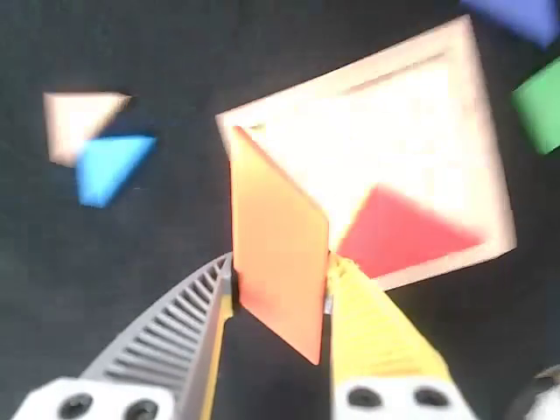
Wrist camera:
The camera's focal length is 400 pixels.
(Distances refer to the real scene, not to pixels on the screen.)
Q1. How much distance lies between the point at (333,24) and the point at (405,157), point to point?
A1. 2.9 in

Q2. Say the depth of the point at (333,24).
A2. 7.4 in

Q3. distance from the point at (525,109) to the point at (29,248)?
A3. 10.7 in

Q4. Estimate depth: the point at (319,189).
A4. 8.2 in

